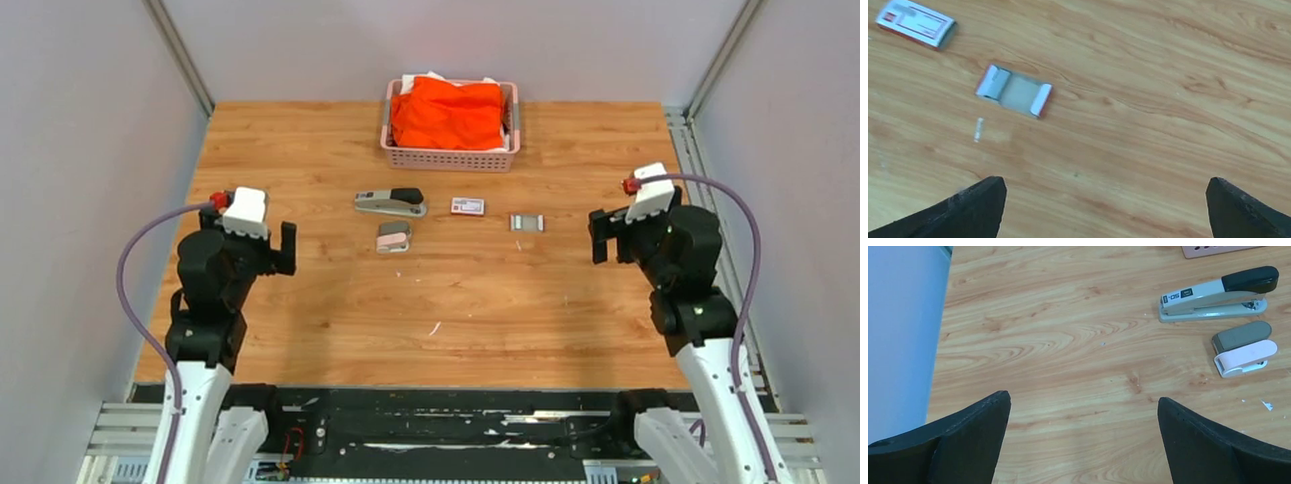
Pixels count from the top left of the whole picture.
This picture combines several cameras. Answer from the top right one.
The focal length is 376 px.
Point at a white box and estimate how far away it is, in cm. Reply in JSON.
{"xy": [915, 21], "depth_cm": 38.9}
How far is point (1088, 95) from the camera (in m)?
0.41
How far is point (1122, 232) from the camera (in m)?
0.36
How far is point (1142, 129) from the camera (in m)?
0.41
